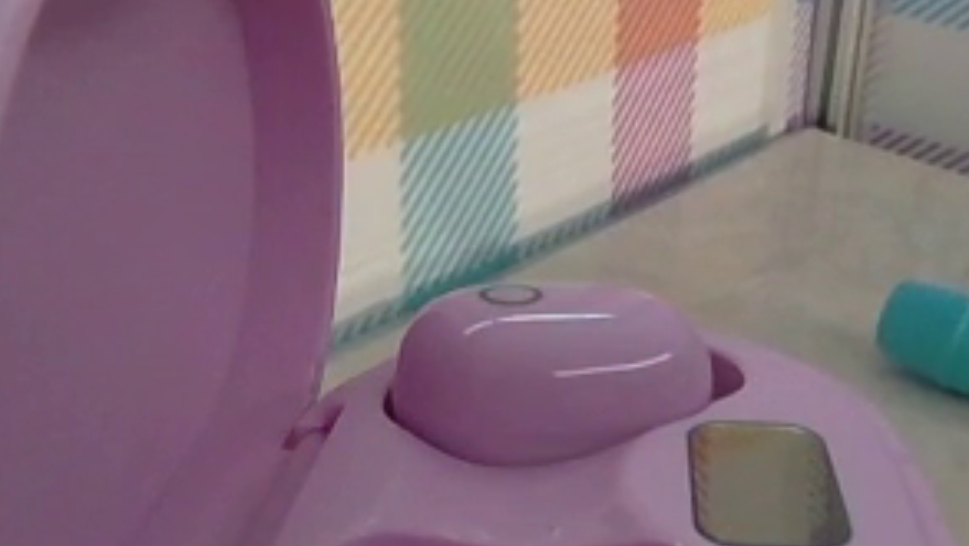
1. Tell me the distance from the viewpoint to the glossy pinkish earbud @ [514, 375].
8.5 centimetres
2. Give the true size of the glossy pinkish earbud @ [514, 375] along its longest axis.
2.2 centimetres
